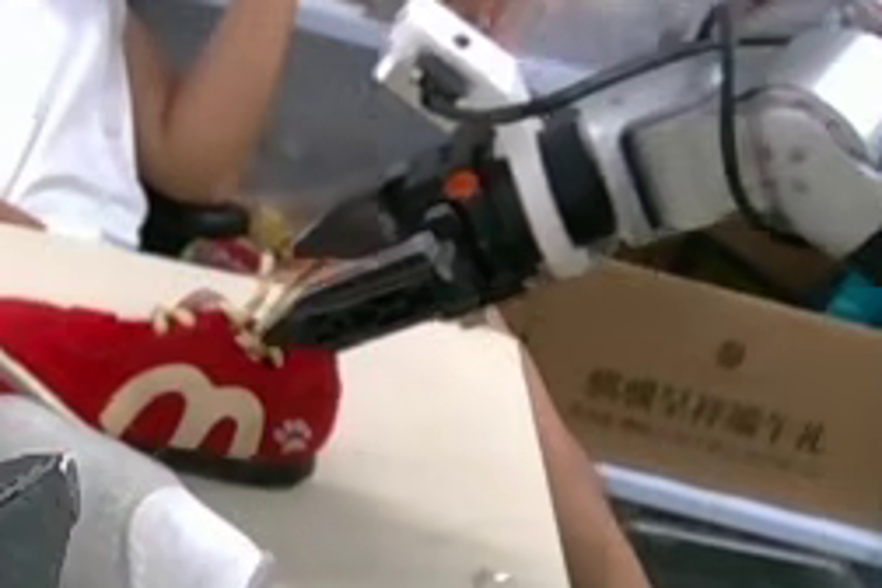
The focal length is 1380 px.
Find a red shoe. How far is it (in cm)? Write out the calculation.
Location: (180, 383)
Endpoints: (1, 299), (325, 441)
Size in pixels = √((325 - 1)² + (441 - 299)²) = 354 px
Physical size ≈ 14.7 cm
Distance = focal length · physical size / size in pixels = 1380 · 14.7 / 354 = 57.3 cm
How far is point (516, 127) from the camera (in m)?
0.498
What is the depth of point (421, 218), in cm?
52.0
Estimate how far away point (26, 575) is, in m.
0.093
